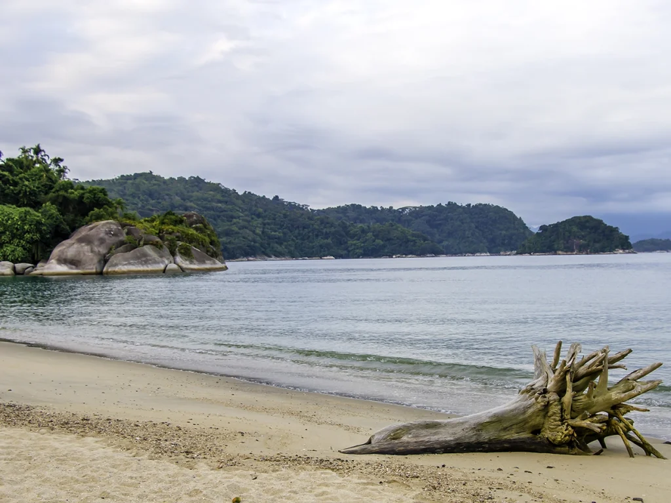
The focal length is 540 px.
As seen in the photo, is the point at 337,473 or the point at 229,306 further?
the point at 229,306

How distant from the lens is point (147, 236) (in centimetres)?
7800

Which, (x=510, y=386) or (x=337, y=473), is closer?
(x=337, y=473)

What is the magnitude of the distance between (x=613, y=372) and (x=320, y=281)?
1997 inches

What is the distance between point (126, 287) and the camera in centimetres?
4906

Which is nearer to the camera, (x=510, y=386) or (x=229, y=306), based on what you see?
(x=510, y=386)

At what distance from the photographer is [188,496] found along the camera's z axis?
4.87 metres

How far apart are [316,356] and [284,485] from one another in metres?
11.3

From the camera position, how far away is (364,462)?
610cm

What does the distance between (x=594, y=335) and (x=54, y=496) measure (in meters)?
19.7

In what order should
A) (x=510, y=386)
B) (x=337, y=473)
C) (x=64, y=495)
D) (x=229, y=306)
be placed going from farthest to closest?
(x=229, y=306) → (x=510, y=386) → (x=337, y=473) → (x=64, y=495)

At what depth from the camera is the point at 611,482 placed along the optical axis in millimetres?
5840

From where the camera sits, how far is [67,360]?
46.9 ft

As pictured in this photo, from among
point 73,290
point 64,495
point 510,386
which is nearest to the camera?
point 64,495

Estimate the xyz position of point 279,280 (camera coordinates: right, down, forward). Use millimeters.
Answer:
(-6915, 3599, 67250)

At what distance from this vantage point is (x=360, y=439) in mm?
7484

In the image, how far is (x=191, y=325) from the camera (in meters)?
23.9

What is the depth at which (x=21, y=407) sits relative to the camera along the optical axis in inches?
325

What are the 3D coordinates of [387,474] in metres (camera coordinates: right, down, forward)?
(0.54, 2.30, 5.61)

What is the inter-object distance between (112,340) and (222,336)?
390 centimetres

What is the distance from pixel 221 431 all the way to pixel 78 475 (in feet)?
7.80

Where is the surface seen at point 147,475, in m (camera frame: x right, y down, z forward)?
(-1.84, 2.19, 5.33)

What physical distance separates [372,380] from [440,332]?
9361 mm
